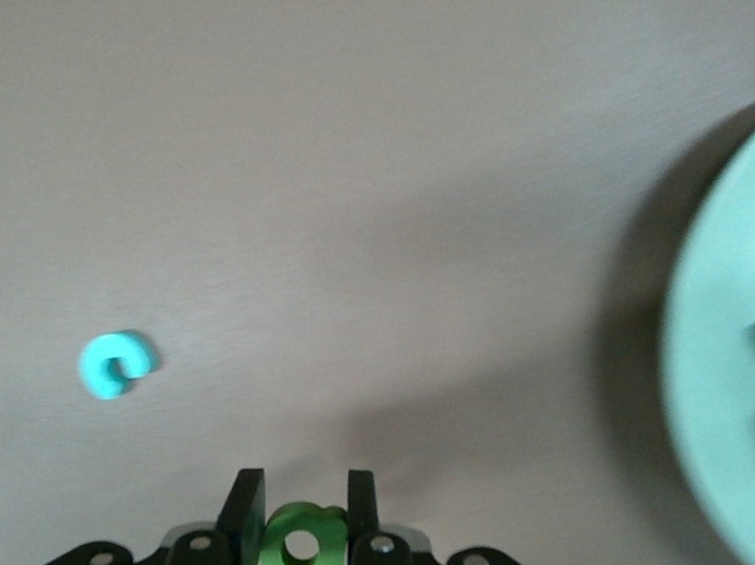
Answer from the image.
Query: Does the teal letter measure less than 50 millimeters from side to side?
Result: yep
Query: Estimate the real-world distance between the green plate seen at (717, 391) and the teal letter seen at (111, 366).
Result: about 214 millimeters
